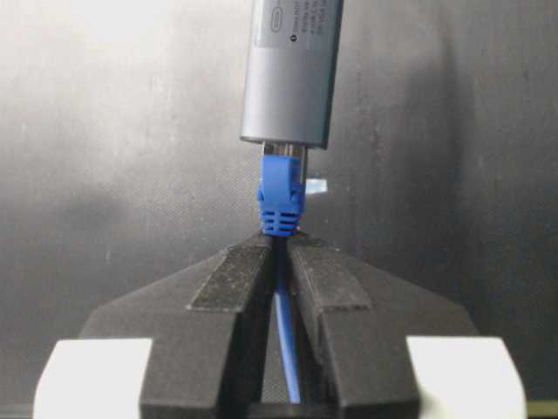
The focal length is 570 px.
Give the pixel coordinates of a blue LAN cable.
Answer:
[282, 196]

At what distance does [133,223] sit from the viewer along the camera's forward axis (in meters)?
0.232

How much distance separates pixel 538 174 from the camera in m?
0.219

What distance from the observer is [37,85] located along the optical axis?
255mm

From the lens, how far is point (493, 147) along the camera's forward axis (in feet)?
0.735

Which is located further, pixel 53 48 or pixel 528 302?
pixel 53 48

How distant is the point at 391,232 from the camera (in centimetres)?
21.8

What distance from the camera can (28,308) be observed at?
22.7 centimetres

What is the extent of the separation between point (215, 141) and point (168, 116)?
25mm

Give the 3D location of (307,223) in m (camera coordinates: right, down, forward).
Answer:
(0.013, 0.002, 0.223)

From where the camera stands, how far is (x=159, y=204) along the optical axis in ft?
0.762

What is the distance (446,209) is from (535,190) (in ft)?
0.114

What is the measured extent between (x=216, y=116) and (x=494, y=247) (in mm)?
123

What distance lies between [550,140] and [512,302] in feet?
0.220

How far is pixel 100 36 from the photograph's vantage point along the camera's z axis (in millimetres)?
261

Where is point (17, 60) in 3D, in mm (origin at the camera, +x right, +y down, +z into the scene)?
(-119, -72, 260)
